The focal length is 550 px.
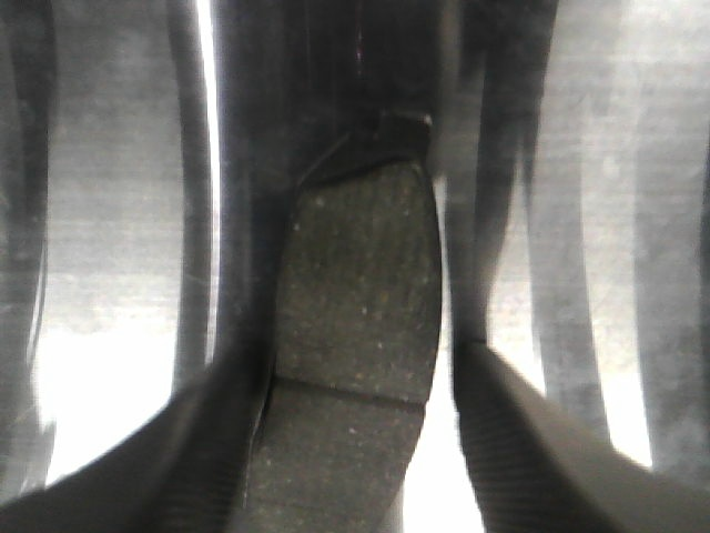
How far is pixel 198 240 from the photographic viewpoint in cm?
13.0

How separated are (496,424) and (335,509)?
52 millimetres

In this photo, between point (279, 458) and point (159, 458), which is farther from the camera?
point (279, 458)

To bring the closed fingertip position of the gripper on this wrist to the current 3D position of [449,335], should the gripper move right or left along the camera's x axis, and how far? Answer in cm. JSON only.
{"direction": "right", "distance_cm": 2.2}

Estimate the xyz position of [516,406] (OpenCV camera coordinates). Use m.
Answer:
(0.026, 0.026, 0.091)

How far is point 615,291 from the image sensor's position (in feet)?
0.418

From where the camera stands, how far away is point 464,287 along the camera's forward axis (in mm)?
127

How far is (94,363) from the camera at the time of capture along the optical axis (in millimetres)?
143

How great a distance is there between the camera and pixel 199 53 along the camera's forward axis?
11.4 centimetres

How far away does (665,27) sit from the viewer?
0.353ft

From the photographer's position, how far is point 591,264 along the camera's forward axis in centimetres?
12.6

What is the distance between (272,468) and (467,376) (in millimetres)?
49

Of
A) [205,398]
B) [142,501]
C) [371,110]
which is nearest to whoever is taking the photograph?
[142,501]

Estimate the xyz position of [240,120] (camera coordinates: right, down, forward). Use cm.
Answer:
(-2.5, -2.7, 11.7)

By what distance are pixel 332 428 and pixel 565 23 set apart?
0.095 meters

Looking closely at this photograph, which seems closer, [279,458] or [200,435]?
[200,435]

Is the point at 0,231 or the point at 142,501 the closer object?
the point at 142,501

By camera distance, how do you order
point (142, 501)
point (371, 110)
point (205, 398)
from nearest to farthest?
1. point (142, 501)
2. point (205, 398)
3. point (371, 110)

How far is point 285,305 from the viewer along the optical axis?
0.109m

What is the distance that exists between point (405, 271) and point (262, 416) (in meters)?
0.046

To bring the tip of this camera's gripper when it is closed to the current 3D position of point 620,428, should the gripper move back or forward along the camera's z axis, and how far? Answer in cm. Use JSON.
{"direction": "forward", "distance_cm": 1.9}

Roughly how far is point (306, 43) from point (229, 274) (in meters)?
0.055

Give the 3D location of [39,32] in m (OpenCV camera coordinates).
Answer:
(-0.066, -0.045, 0.116)

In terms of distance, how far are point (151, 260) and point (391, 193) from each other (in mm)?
65

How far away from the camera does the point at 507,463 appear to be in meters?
0.090

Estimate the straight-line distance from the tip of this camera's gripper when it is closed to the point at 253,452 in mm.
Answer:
27

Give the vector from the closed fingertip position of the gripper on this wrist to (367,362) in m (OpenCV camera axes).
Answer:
(0.002, -0.007, -0.008)
